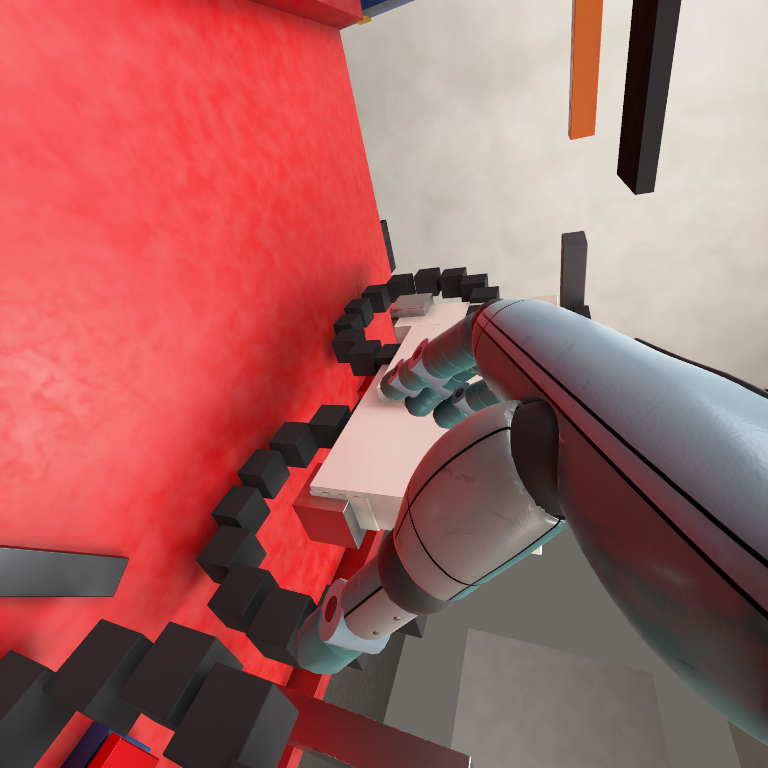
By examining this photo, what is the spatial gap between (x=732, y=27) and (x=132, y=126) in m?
3.378

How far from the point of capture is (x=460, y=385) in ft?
0.750

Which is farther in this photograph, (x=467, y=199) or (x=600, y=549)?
(x=467, y=199)

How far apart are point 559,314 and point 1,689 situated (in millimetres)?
605

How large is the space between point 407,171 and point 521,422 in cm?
361.7

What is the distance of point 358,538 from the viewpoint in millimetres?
662

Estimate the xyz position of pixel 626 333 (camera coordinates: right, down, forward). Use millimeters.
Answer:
(2156, -449, 3411)

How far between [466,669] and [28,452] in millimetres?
8973

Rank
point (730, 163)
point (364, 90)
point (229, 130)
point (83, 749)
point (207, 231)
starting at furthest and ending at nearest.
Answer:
point (364, 90)
point (730, 163)
point (229, 130)
point (207, 231)
point (83, 749)

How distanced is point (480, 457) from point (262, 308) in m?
0.818

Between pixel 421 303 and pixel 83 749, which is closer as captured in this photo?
pixel 83 749

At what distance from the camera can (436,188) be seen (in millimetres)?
3227

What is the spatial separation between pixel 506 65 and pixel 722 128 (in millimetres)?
1460

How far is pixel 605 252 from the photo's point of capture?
3.100 m

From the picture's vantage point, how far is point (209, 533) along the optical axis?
27.67 inches

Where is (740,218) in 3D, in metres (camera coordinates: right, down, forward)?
(2.520, -1.170, 2.712)

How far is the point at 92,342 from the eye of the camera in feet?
1.704

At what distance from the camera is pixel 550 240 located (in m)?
3.178

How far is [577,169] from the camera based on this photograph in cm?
284.8

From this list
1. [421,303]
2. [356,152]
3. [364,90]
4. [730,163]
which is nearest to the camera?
[421,303]

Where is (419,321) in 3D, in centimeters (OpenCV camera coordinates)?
(9.3, -16.4, 100.9)

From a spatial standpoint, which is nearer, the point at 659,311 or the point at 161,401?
the point at 161,401

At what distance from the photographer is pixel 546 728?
642.0cm
